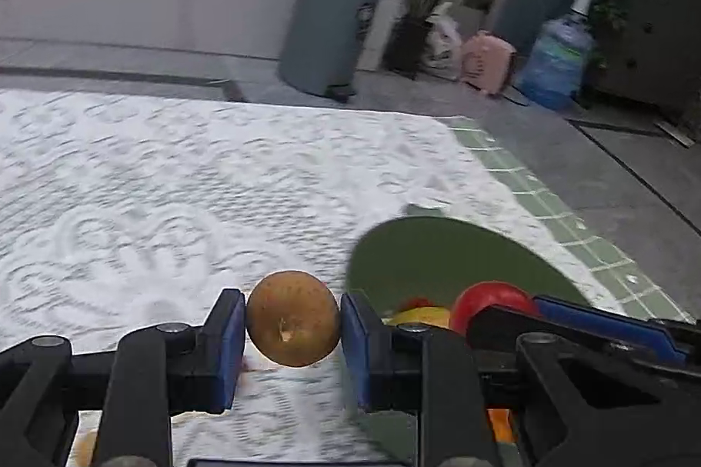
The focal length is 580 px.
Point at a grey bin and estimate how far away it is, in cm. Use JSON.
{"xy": [336, 2], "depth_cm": 168.3}
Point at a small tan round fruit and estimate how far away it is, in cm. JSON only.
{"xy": [289, 311], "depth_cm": 14.8}
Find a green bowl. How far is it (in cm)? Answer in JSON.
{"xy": [426, 256], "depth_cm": 41.0}
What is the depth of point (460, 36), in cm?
249.1
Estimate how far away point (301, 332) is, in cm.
14.6
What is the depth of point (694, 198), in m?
2.161
